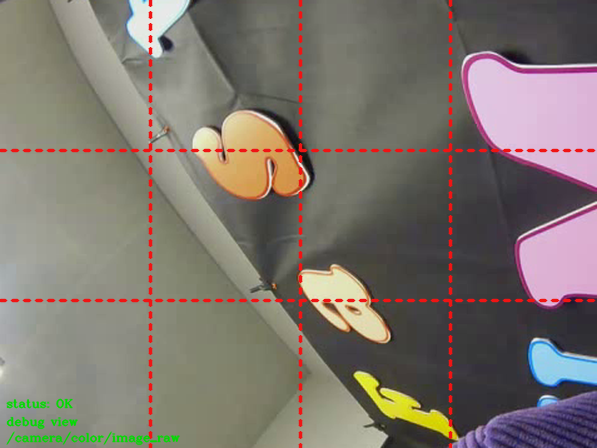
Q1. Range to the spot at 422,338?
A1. 67.8 centimetres

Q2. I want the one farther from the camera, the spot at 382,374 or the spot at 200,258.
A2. The spot at 200,258

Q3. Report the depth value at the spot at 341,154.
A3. 54.1 centimetres

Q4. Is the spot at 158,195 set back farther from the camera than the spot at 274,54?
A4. Yep

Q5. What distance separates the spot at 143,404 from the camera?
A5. 182.3 centimetres

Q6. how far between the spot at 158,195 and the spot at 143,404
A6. 126.2 centimetres

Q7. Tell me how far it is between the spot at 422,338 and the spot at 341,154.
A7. 40.7 centimetres

